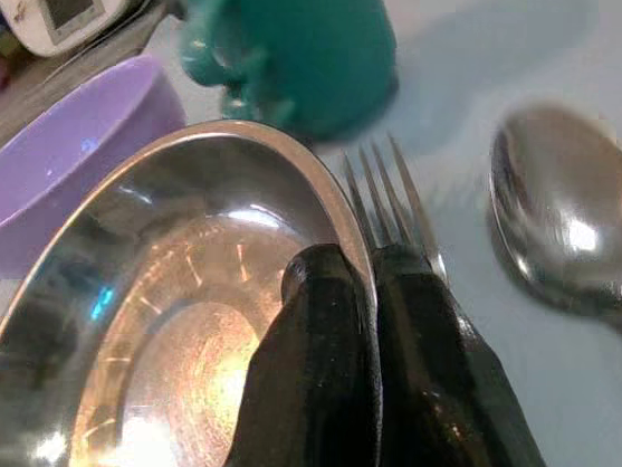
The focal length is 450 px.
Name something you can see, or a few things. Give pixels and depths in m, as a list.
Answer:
- fork [393, 198]: 0.167 m
- spoon [564, 228]: 0.110 m

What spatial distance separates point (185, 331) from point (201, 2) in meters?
0.11

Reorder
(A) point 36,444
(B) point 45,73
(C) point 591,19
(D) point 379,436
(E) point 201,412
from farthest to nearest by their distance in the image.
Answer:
(B) point 45,73 > (C) point 591,19 > (A) point 36,444 > (E) point 201,412 > (D) point 379,436

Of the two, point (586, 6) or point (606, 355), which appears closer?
point (606, 355)

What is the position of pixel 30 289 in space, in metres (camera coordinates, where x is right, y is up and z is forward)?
(-0.102, -0.021, 0.165)

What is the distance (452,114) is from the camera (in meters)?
0.19

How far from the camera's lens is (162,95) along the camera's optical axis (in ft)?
0.66

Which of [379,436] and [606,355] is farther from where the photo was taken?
[606,355]

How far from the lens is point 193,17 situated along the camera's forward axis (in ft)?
0.50

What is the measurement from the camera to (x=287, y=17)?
159 millimetres

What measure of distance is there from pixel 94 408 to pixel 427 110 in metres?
0.18

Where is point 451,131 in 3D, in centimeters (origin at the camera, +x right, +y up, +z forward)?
(5.6, 4.1, 18.1)

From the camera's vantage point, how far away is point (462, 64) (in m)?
0.21

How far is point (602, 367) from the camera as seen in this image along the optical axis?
0.10 meters

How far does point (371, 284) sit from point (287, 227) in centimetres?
6.7

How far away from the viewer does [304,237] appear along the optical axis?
13.6cm

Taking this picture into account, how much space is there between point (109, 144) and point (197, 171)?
4.4 centimetres

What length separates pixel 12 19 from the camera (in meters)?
0.74
